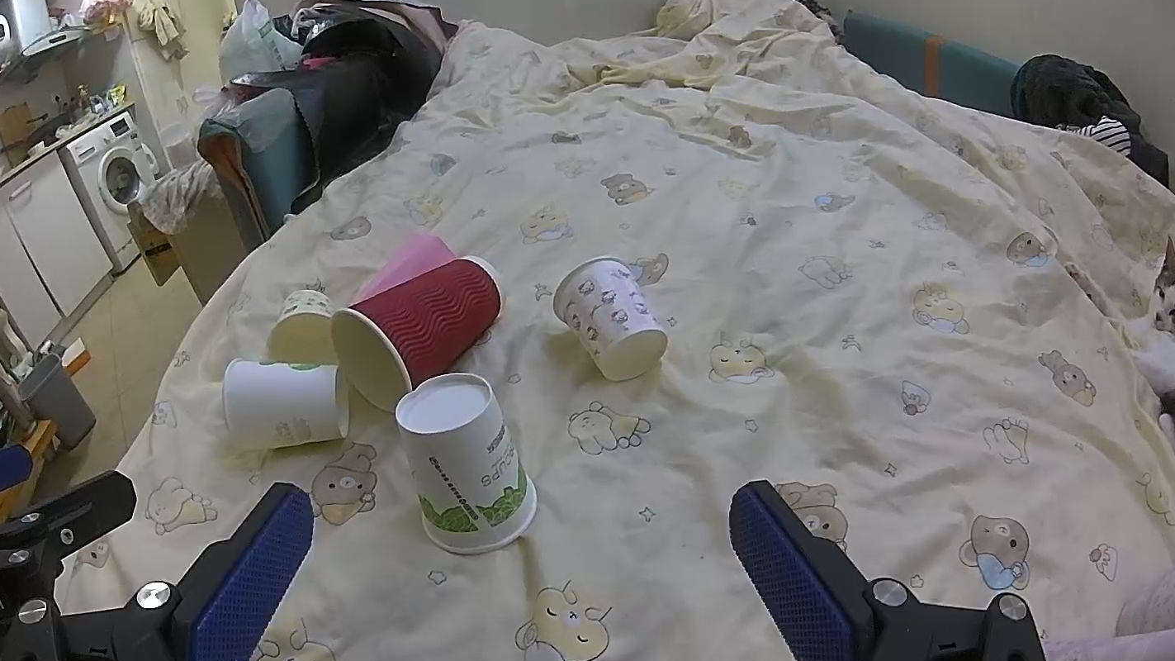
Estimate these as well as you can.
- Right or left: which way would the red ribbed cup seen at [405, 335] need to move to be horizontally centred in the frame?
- Right.
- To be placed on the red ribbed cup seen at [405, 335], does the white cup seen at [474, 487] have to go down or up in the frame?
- Up.
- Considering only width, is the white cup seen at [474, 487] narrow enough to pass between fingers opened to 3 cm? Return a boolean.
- False
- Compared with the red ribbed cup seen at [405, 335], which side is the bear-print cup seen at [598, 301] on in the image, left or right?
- Right.
